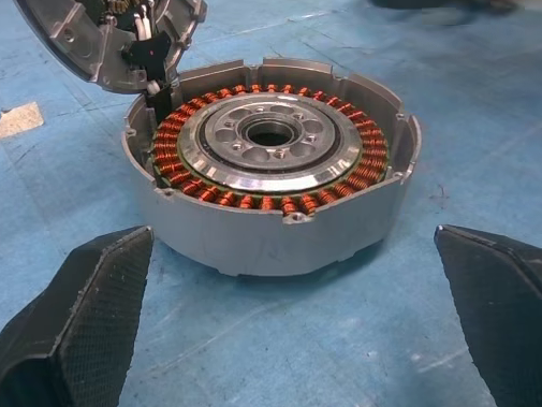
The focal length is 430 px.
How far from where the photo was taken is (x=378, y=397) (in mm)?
102

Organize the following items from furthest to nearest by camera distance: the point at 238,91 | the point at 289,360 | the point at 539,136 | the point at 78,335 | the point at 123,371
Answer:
the point at 539,136 > the point at 238,91 > the point at 289,360 > the point at 123,371 > the point at 78,335

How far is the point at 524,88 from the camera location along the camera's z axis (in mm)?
220

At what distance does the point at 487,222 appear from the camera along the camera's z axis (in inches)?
5.82

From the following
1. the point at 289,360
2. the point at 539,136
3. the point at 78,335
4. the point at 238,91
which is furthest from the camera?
the point at 539,136

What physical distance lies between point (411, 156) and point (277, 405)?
7.9 centimetres

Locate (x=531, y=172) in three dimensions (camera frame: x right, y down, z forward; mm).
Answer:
(101, -12, 169)

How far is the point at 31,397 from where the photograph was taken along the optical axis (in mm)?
57

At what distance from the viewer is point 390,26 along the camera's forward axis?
0.932ft

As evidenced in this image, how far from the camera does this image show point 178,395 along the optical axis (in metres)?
0.101

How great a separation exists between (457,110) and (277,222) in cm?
13.7

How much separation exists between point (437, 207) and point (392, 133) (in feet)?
0.104

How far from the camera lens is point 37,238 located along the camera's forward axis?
0.454ft

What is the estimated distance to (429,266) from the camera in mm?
133

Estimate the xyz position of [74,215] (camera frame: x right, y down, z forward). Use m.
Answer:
(-0.070, 0.004, 0.148)

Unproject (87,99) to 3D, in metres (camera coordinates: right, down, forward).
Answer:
(-0.093, -0.052, 0.212)

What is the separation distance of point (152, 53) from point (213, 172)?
0.165 ft

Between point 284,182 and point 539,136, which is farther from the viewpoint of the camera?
point 539,136

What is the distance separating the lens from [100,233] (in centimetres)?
14.1

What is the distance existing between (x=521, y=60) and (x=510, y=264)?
0.701 feet

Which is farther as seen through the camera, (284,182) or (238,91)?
(238,91)

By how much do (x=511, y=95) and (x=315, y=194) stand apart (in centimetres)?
14.7

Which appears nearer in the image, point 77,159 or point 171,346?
point 171,346
